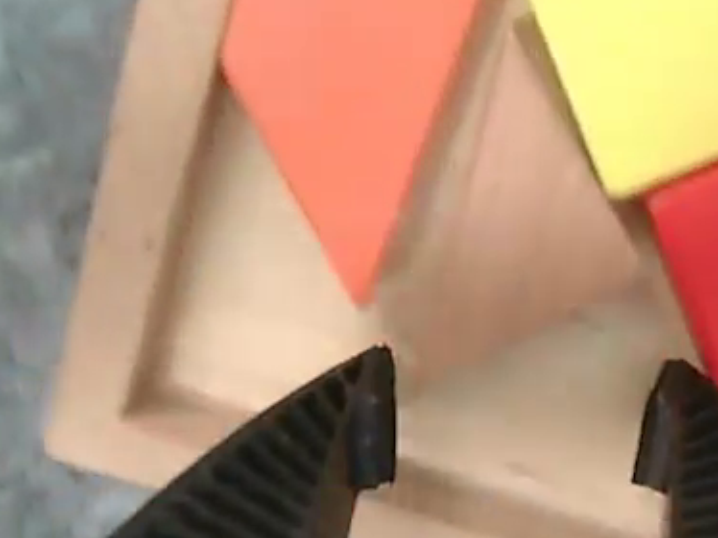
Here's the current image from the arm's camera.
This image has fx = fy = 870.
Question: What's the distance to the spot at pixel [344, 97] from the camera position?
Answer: 10.8 cm

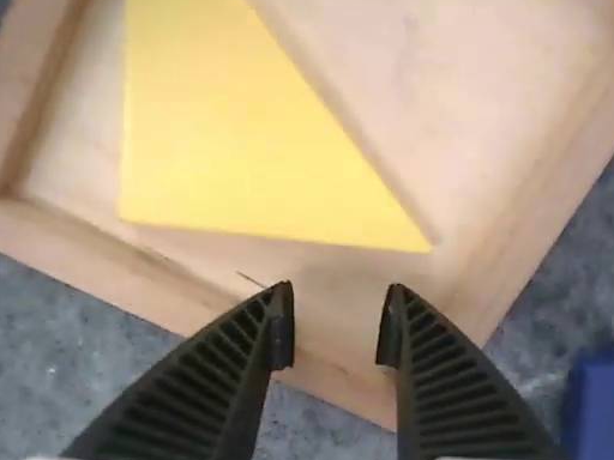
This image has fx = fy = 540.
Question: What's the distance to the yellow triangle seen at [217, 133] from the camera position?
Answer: 12.1 cm

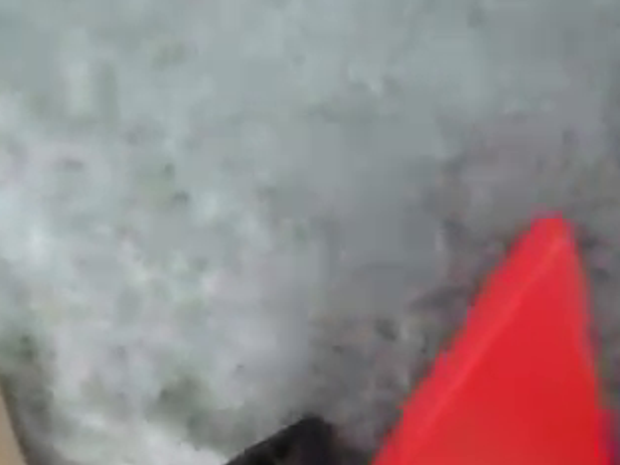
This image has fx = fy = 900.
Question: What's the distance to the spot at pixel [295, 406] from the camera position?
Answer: 11.4 cm

